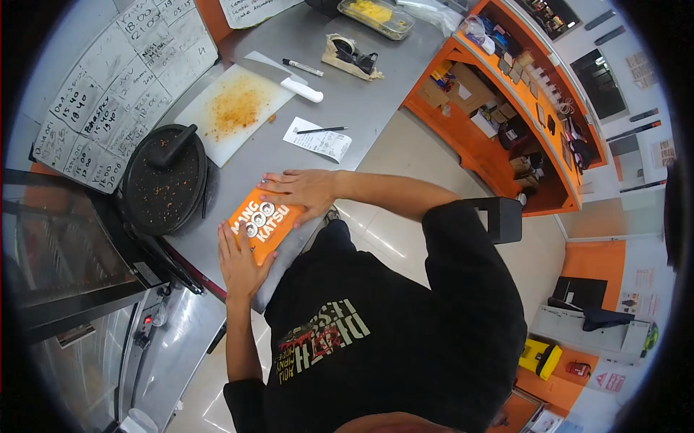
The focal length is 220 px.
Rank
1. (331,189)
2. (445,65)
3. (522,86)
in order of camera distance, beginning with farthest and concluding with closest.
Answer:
(445,65), (522,86), (331,189)

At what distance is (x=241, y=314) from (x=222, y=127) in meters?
0.47

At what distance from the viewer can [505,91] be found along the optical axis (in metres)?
0.83

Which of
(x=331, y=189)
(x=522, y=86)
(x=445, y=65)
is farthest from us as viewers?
(x=445, y=65)

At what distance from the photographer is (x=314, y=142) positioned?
55.5 cm

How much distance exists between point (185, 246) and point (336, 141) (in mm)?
483

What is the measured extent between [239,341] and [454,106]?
1.93m

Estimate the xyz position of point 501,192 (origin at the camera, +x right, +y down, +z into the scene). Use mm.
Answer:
(1307, -191, 1518)

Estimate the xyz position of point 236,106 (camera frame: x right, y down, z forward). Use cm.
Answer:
(-30.4, -30.7, 51.3)

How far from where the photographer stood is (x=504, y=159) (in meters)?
1.60

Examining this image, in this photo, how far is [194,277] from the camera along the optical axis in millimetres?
450

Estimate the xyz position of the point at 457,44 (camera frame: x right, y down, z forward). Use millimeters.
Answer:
(607, -922, 805)

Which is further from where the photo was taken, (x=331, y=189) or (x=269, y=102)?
(x=269, y=102)

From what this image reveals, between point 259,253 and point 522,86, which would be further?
point 522,86

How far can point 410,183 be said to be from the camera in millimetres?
378

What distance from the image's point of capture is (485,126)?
151.3cm

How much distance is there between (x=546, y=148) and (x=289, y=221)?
1470mm

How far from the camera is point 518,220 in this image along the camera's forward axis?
3.744 ft

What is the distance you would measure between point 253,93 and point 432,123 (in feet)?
4.54

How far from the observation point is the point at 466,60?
844mm

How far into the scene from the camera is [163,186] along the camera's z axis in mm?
426

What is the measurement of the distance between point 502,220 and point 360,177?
117.5 centimetres

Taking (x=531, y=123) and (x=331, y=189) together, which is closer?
(x=331, y=189)
